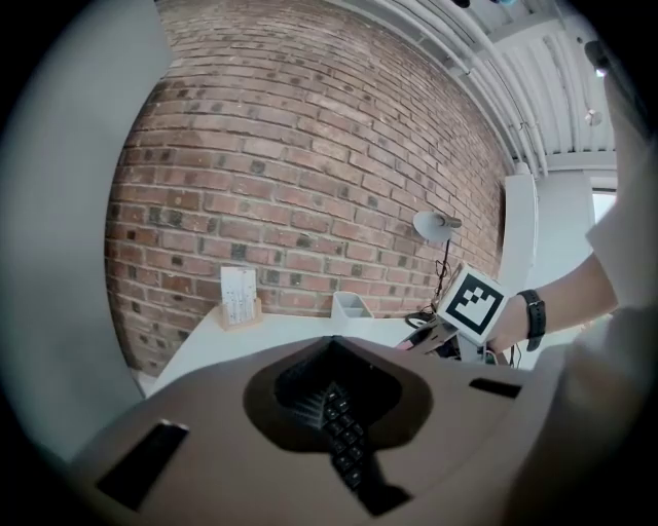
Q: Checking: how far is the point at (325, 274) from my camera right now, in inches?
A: Estimated at 18.6 inches.
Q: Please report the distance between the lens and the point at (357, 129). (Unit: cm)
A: Somewhere near 42.2 centimeters.
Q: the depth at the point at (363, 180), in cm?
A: 45.9 centimeters.
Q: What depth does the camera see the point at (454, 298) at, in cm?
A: Roughly 13.9 centimeters from the viewpoint.
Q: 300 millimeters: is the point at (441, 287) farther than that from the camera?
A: yes
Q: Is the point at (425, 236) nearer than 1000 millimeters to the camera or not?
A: yes
